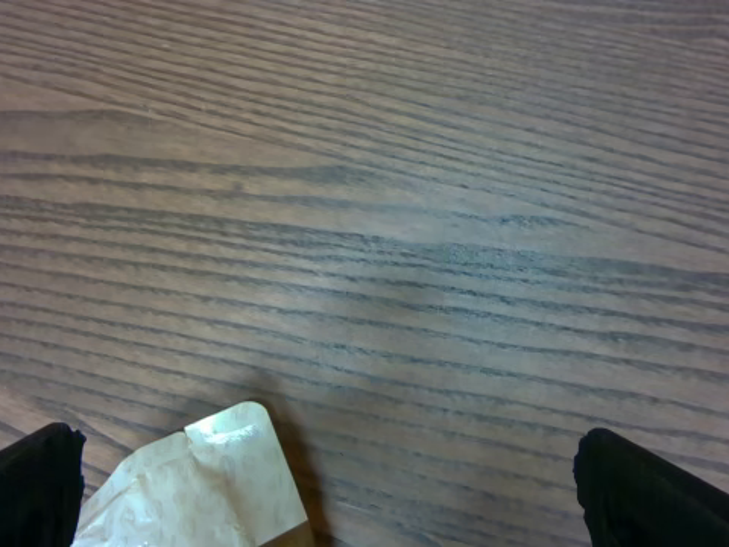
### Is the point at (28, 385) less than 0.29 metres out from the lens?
yep

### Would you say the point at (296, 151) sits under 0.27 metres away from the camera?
yep

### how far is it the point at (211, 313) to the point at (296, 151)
Close to 0.071 metres.

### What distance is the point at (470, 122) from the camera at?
It's roughly 0.188 metres from the lens.

